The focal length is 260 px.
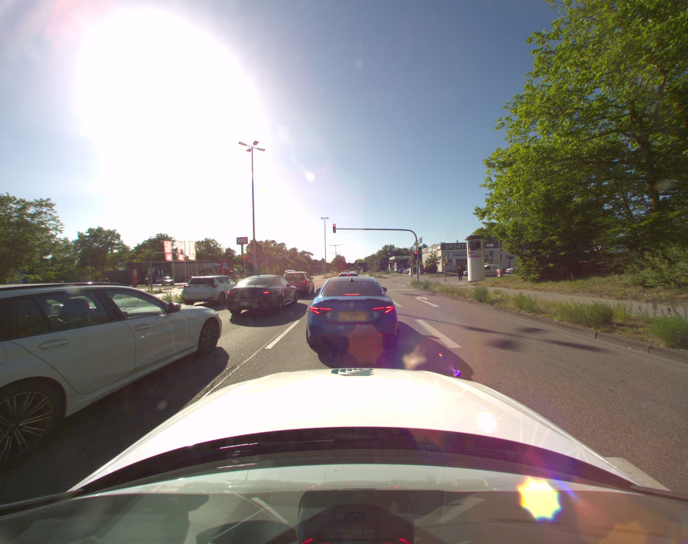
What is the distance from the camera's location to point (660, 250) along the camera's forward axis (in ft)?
30.2

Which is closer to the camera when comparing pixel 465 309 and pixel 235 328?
pixel 235 328

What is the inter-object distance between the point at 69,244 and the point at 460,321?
103 ft

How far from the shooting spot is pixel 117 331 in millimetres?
3031

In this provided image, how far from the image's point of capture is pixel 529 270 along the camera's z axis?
16.2 metres

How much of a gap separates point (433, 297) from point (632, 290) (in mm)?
7831

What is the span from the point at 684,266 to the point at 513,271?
26.3 ft

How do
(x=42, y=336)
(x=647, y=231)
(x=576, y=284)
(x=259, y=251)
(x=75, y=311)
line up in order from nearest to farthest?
(x=42, y=336) → (x=75, y=311) → (x=647, y=231) → (x=576, y=284) → (x=259, y=251)

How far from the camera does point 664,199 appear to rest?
1087cm

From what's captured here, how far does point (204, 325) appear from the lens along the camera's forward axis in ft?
15.7

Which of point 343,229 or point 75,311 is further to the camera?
point 343,229

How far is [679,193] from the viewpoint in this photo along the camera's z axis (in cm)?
984

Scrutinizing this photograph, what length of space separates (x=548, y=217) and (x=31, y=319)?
59.0 ft

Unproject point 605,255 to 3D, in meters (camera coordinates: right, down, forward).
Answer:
(13.15, -0.73, 13.17)

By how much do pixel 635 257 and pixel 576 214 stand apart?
3.63 m

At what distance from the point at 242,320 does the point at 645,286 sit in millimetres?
14612

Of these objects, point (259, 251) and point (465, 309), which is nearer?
point (465, 309)

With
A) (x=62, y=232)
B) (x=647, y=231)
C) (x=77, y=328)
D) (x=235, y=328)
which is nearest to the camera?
(x=77, y=328)

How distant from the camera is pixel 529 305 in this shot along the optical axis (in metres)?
8.21

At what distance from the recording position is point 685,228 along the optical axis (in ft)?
28.5

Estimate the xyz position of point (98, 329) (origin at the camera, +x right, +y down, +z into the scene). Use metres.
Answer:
(-2.75, 0.64, 2.83)

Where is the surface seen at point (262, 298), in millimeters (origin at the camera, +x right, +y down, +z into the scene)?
(-2827, 910, 8431)

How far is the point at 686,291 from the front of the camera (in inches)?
317
